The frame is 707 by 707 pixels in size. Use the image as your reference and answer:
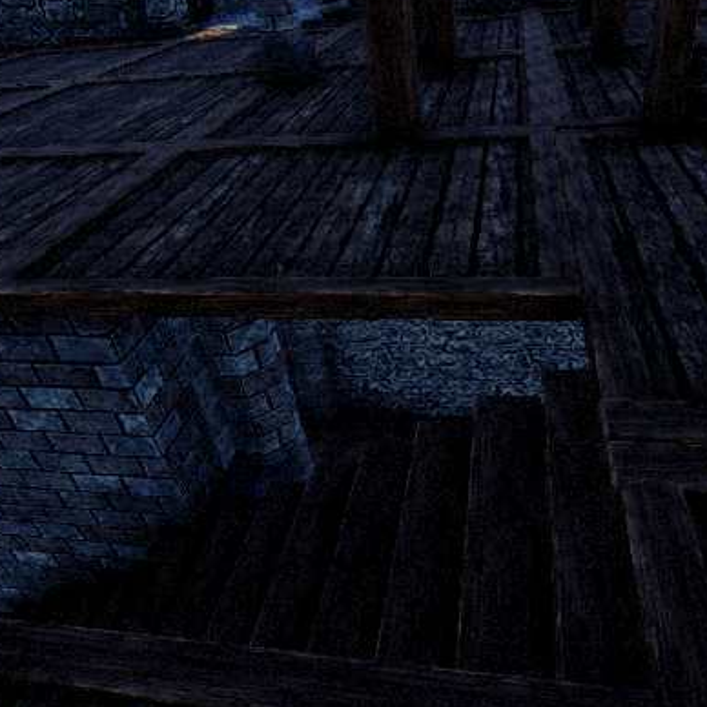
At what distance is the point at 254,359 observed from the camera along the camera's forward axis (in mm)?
4004

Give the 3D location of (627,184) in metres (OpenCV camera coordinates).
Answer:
(1.59, -0.98, 3.15)

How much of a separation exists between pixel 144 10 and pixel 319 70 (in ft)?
21.0

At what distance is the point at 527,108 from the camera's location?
15.0 ft

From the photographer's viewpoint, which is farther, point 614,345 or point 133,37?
point 133,37

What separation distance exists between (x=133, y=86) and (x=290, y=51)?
2376 millimetres

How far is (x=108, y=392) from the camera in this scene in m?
3.53

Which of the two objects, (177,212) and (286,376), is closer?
(177,212)

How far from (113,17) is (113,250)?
1045 cm

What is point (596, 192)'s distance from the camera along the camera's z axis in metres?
3.13

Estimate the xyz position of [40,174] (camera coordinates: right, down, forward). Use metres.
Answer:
(-2.42, -1.44, 4.71)

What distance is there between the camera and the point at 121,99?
6689mm

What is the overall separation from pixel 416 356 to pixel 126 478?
11314 mm

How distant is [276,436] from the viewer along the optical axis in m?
4.43

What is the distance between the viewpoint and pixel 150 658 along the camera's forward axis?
4.81ft

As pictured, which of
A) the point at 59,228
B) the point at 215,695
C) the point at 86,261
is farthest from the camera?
the point at 59,228

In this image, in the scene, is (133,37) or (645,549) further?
(133,37)

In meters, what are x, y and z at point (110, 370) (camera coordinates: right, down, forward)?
(-1.33, 0.07, 3.41)

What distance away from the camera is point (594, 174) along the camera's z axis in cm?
333

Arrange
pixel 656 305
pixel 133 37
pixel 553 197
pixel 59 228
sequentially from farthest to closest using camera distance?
pixel 133 37 → pixel 59 228 → pixel 553 197 → pixel 656 305

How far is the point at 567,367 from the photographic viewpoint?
1402 cm

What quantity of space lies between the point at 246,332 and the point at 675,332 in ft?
8.50

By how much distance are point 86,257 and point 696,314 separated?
3.07 m
